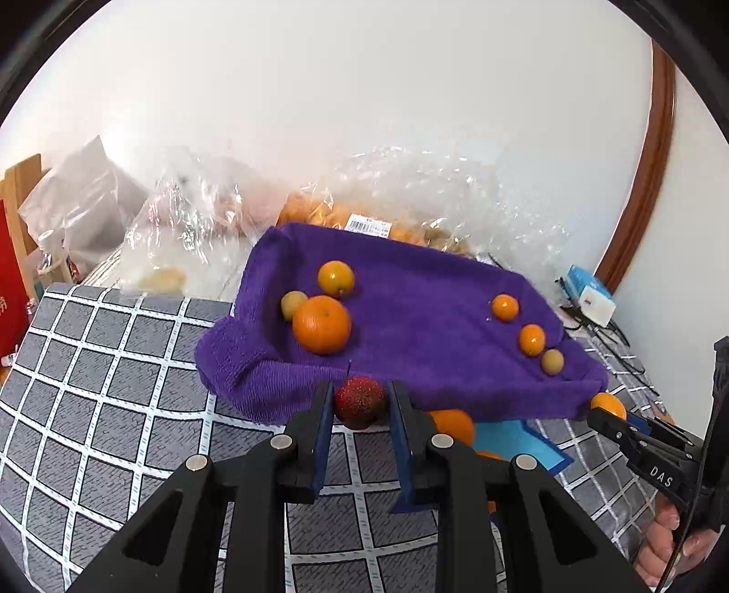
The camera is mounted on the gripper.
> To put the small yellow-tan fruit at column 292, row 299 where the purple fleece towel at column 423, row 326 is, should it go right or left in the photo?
right
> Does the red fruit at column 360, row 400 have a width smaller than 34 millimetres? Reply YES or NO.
YES
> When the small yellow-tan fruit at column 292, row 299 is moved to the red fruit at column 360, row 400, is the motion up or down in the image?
down
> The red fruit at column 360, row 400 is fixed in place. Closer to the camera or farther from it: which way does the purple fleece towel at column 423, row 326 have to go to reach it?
closer
